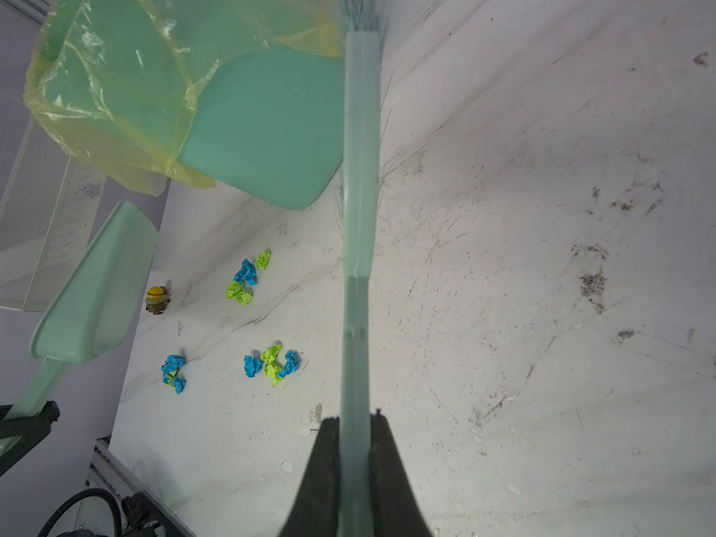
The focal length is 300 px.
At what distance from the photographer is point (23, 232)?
1.649 ft

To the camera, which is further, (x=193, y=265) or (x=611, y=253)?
(x=193, y=265)

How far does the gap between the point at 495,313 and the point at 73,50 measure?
348 mm

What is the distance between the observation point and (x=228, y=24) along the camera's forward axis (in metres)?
0.22

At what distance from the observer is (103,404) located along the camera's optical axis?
2.072 ft

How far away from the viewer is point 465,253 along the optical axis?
283 mm

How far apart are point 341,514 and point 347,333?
41mm

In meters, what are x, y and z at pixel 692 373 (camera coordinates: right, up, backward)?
(0.207, -0.061, -0.193)

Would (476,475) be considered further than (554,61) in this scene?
No

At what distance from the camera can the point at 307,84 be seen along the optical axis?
11.54 inches

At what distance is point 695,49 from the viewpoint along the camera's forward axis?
221mm

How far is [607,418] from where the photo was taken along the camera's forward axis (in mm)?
210

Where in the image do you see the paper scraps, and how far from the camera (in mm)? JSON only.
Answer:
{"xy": [270, 365], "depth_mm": 378}

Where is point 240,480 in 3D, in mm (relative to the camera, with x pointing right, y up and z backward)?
(-148, -247, -380)

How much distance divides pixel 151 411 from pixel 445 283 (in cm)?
55.5

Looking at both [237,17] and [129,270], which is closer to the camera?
[237,17]

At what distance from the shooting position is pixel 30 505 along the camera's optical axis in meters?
0.55

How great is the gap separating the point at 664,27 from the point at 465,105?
14.9cm
